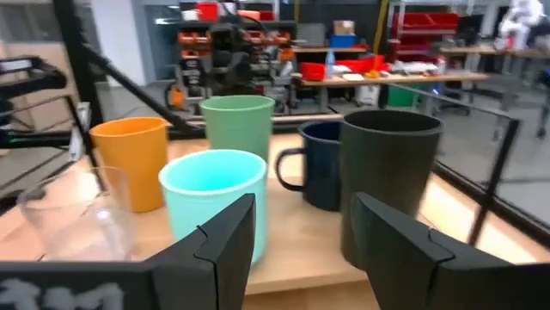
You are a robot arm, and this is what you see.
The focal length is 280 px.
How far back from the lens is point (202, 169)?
The camera is 10.4 in from point (202, 169).
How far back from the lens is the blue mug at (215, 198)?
The camera is 7.6 in from the blue mug at (215, 198).
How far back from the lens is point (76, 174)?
The camera is 9.9 in from point (76, 174).
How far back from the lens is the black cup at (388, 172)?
The camera is 7.8 in from the black cup at (388, 172).
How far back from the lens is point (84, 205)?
The camera is 8.1 in from point (84, 205).
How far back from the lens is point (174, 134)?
The camera is 28.6 in from point (174, 134).
